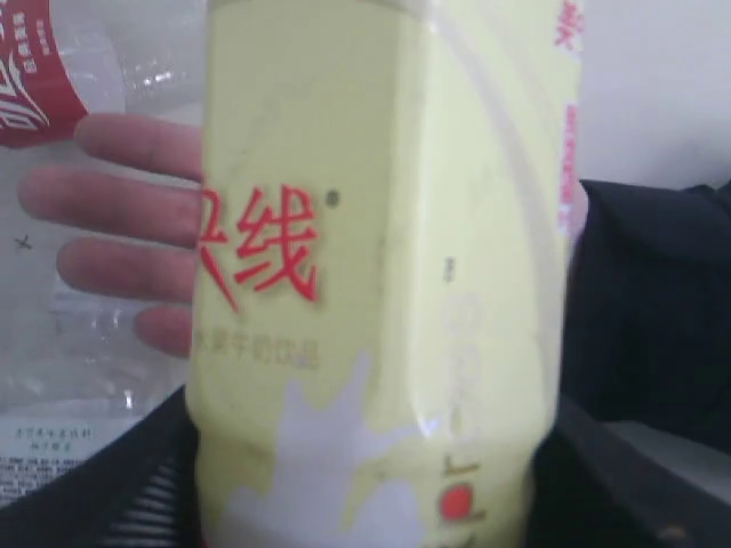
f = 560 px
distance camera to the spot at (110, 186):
160 millimeters
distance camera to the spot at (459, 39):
71 millimeters
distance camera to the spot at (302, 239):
72 millimeters
